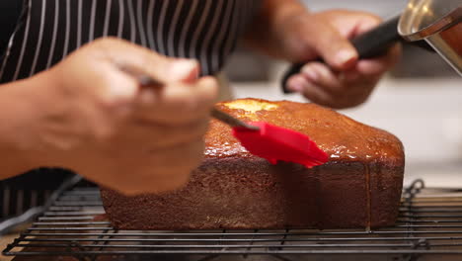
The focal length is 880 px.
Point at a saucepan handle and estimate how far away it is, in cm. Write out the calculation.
Location: (362, 45)
Endpoints: (282, 80), (397, 30)
Size in pixels = √((397 - 282)² + (80 - 30)²) = 125 px
Physical size ≈ 11.4 cm
Depth = focal length × physical size / size in pixels = 880 × 11.4 / 125 = 80.3 cm
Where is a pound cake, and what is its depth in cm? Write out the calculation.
Location: (282, 182)
Endpoints: (105, 203), (404, 161)
Size in pixels = √((404 - 105)² + (203 - 161)²) = 302 px
Physical size ≈ 21.9 cm
Depth = focal length × physical size / size in pixels = 880 × 21.9 / 302 = 63.8 cm
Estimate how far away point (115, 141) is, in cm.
46.7
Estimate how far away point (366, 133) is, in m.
0.65
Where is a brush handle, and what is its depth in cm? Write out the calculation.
Location: (159, 84)
Endpoints: (118, 66), (258, 130)
Size in pixels = √((258 - 118)² + (130 - 66)²) = 154 px
Physical size ≈ 8.0 cm
Depth = focal length × physical size / size in pixels = 880 × 8.0 / 154 = 45.7 cm
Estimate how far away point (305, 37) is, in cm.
88.1
